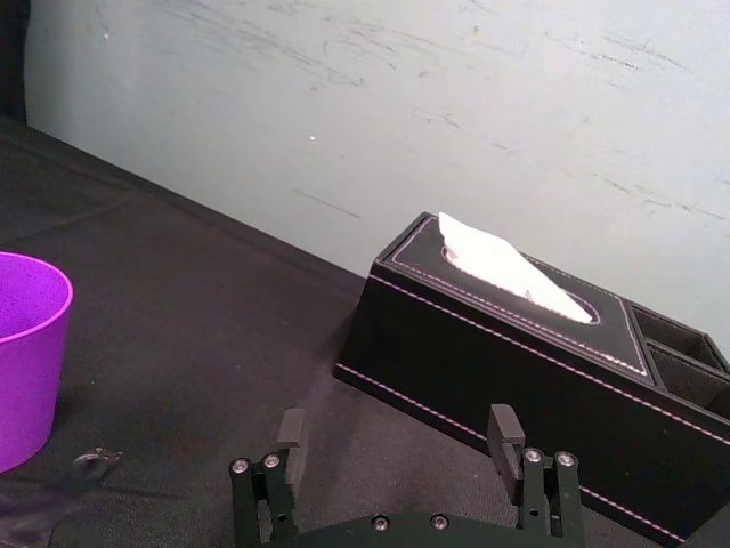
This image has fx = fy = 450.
Q: Distance of the black tissue box at 513,378 from the lens?
A: ~265 mm.
Q: Which is the more faraway one, the purple cup at 22,354 or the spot at pixel 46,151?
A: The spot at pixel 46,151.
Q: Looking at this photo, what's the depth of the spot at pixel 201,74?
A: ~705 mm.
Q: Distance from camera: which is greater, the spot at pixel 499,498 or the spot at pixel 613,299?
A: The spot at pixel 613,299.
Q: What depth does the camera see the spot at pixel 88,192 at?
A: ~424 mm.
Q: distance camera the spot at pixel 543,222
A: ~614 mm.
